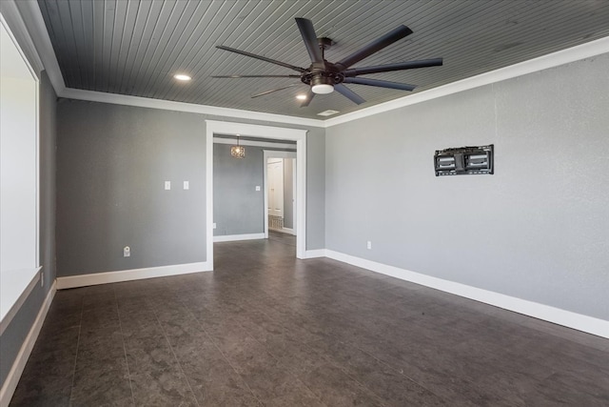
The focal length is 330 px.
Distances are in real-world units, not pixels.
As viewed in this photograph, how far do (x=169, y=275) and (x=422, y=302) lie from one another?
11.2 feet

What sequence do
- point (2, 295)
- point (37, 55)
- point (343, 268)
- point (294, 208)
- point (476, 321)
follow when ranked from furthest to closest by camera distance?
point (294, 208), point (343, 268), point (476, 321), point (37, 55), point (2, 295)

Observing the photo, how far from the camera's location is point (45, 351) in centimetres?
255

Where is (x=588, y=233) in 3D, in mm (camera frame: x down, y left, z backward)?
(261, -2511, -2949)

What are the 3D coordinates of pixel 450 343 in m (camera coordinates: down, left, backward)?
(1.15, -1.20, -2.74)

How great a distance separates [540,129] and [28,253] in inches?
185

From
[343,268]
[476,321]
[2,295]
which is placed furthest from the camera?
[343,268]

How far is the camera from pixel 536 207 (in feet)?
10.8

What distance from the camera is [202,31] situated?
267 centimetres

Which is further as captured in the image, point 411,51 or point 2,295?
point 411,51

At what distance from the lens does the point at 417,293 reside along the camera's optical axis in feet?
13.4

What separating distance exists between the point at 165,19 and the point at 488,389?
3.38m

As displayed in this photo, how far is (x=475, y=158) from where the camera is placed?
378 cm

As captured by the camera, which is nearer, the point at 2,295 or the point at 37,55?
the point at 2,295

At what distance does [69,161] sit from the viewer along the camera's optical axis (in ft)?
13.8

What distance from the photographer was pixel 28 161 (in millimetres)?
2676

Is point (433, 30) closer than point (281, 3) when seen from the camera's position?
No

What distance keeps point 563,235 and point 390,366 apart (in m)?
2.12

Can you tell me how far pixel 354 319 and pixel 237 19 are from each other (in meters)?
2.78

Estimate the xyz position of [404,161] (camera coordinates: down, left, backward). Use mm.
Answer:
(-582, -1397, -4641)

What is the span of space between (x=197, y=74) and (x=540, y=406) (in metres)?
4.01

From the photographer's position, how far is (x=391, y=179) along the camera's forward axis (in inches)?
191

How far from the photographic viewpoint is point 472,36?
277 cm
